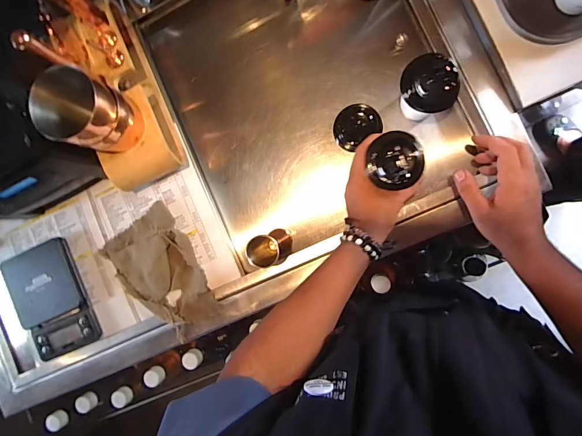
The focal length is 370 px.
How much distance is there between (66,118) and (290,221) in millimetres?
635

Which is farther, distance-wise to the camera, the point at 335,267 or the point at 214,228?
the point at 214,228

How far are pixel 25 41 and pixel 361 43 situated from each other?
46.2cm

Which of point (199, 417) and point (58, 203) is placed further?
point (58, 203)

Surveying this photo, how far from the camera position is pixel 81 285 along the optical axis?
0.63m

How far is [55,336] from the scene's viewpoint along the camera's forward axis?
2.061 ft

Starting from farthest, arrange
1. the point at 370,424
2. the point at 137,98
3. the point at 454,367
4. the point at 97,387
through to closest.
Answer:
the point at 97,387 > the point at 137,98 > the point at 454,367 > the point at 370,424

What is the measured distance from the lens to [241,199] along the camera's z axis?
2.050ft

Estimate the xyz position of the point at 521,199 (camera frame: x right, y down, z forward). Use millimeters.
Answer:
(270, -21, 429)

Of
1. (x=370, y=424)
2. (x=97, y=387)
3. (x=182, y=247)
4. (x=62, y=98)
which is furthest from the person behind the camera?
(x=97, y=387)

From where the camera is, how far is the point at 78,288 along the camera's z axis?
24.47 inches

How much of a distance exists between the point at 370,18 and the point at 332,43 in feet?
0.23

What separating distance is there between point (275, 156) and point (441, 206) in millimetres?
272

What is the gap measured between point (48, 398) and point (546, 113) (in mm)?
1575

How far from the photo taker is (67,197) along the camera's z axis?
64.4cm

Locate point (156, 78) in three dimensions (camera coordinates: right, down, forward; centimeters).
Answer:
(-22.9, -23.9, 62.6)

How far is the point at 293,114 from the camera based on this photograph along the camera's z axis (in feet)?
2.00

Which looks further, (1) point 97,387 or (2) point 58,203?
(1) point 97,387

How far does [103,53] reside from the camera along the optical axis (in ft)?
1.78

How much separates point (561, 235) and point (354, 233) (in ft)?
4.10

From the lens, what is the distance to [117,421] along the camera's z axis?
125.5cm

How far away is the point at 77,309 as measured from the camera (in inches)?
24.97

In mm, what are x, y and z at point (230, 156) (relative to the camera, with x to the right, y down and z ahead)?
(-104, -105, 624)
